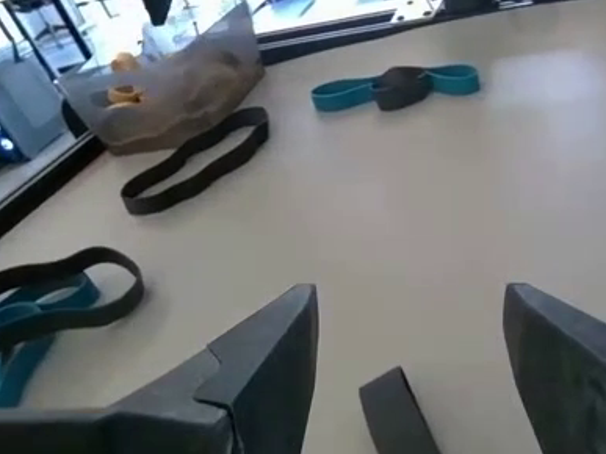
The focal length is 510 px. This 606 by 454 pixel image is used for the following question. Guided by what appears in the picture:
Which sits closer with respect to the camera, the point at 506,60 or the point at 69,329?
the point at 69,329

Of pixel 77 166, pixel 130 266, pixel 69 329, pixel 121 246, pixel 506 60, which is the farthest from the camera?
pixel 77 166

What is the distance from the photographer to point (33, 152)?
3204mm

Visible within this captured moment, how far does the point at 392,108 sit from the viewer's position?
423mm

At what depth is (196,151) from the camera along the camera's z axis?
475 mm

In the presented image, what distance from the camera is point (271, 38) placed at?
0.644 m

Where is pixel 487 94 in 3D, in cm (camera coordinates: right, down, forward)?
(14.9, -10.7, 39.3)

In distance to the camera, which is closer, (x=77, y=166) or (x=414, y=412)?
(x=414, y=412)

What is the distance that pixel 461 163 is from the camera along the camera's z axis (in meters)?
0.330

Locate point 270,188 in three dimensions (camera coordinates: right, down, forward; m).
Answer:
(-0.023, -0.029, 0.383)

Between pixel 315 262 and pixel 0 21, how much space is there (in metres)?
3.736

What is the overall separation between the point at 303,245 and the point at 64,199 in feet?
0.889

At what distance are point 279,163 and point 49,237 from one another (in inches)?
7.61

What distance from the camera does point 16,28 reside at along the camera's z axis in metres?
3.444

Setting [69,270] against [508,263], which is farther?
[69,270]

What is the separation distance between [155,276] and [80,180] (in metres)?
0.217

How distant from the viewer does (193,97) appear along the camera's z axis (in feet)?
1.647

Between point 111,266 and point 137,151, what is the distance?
18.7cm

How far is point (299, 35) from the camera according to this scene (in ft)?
2.040

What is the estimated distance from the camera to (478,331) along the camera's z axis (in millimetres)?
220

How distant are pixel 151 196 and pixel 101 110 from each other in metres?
0.144

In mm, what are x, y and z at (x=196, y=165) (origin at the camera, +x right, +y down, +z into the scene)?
(-91, -54, 455)

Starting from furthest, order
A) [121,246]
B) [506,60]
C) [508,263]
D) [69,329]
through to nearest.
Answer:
[506,60] > [121,246] > [69,329] > [508,263]
